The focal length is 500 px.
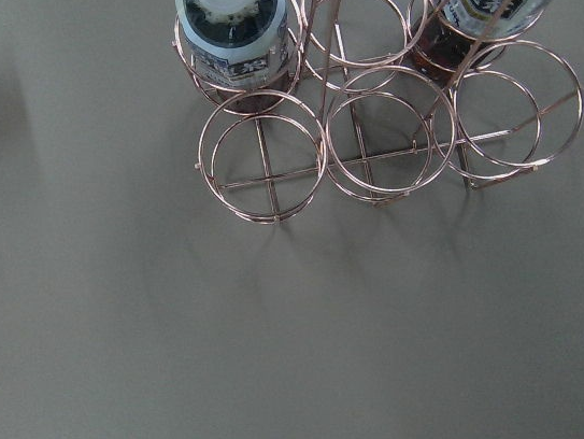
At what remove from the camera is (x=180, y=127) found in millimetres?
451

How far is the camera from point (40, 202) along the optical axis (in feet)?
1.46

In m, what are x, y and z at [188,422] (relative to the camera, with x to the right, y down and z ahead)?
(-0.090, 0.177, 0.433)

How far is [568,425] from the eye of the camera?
1.433 feet

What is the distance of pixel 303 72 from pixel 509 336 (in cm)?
29.6

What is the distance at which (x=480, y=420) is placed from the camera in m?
0.44

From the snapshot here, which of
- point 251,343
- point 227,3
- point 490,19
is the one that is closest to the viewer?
point 227,3

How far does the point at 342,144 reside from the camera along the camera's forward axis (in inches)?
17.79

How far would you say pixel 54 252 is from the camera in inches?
17.40

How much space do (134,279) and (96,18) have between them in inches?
9.53

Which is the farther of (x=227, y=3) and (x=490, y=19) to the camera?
(x=490, y=19)

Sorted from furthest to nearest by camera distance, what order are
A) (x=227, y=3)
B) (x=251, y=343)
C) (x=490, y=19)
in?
(x=251, y=343) → (x=490, y=19) → (x=227, y=3)

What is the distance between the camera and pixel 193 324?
43.9 cm

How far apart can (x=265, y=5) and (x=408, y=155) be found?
0.23 metres

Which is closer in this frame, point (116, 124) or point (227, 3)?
point (227, 3)

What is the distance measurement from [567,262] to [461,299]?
9.9cm

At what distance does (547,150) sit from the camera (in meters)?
0.45

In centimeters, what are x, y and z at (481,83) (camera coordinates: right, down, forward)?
(17.1, -12.3, 45.6)

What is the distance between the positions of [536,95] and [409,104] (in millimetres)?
121

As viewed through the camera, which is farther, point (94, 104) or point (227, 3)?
point (94, 104)

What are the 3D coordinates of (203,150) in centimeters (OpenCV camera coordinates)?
(-8.0, -6.3, 45.0)

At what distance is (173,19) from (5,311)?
30.3 centimetres

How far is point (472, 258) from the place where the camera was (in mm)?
446
